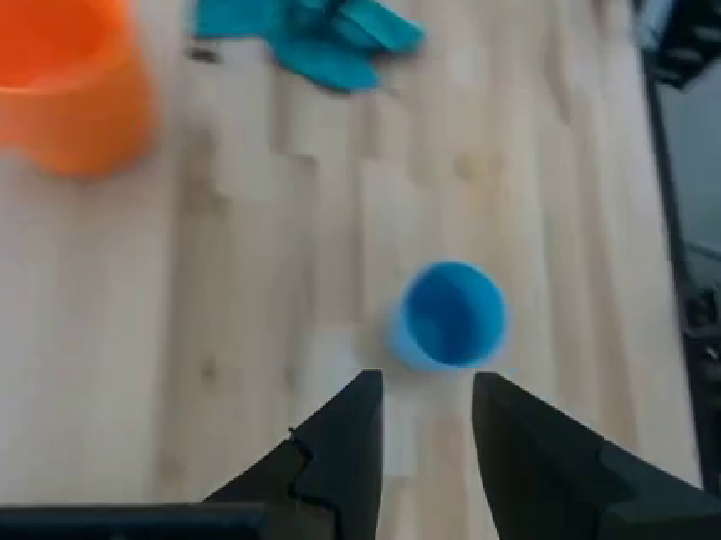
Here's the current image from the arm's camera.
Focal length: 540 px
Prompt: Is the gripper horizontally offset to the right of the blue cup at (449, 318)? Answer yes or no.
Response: No.

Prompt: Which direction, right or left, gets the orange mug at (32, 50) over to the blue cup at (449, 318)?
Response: Right.

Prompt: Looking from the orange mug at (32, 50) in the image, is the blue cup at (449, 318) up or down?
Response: Down.

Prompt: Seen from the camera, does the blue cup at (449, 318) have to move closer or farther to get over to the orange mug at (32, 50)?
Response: Closer.

